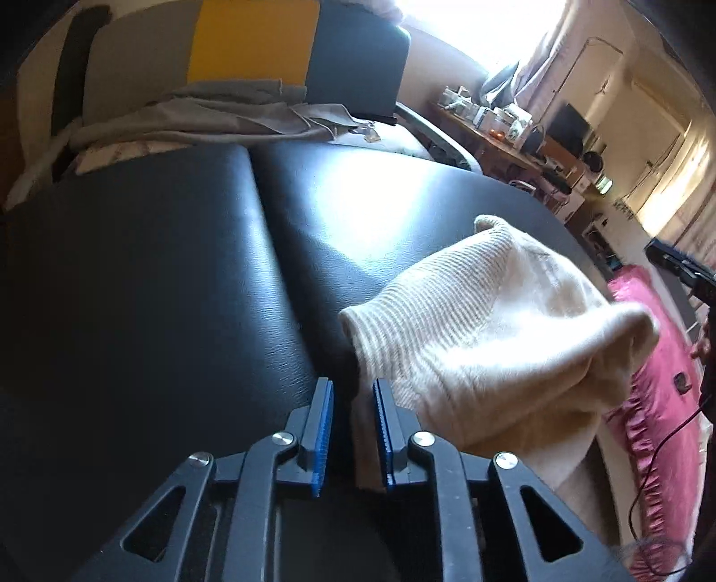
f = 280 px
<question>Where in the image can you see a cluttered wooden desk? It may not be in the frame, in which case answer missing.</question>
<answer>x=505, y=130</answer>
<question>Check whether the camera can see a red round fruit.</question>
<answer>no</answer>
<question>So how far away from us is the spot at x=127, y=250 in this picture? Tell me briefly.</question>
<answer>Estimated at 19.1 cm.</answer>
